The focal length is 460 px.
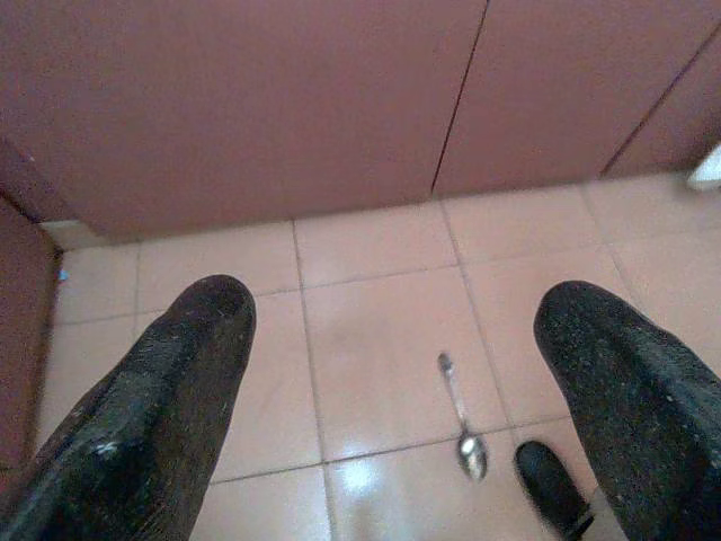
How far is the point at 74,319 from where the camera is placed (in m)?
0.81

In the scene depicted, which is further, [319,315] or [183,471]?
[319,315]

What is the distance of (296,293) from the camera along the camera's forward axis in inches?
31.80

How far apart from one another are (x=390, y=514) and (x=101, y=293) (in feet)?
2.07

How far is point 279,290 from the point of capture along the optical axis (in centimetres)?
81.1

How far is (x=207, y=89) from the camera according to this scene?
0.56m

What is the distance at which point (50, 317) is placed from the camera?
0.80m

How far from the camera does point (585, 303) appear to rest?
8.6 centimetres

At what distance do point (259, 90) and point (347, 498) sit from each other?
586 millimetres

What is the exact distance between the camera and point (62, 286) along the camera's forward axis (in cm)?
83.4

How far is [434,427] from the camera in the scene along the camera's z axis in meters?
0.71

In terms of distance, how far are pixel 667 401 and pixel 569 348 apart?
2.6 centimetres

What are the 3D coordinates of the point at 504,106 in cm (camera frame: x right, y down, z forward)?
(21.5, -25.3, 69.6)

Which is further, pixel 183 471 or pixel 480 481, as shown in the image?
pixel 480 481

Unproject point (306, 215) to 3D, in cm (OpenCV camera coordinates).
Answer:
(-11.2, -10.6, 88.5)

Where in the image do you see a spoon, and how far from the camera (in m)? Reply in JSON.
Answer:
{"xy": [465, 435], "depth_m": 0.707}
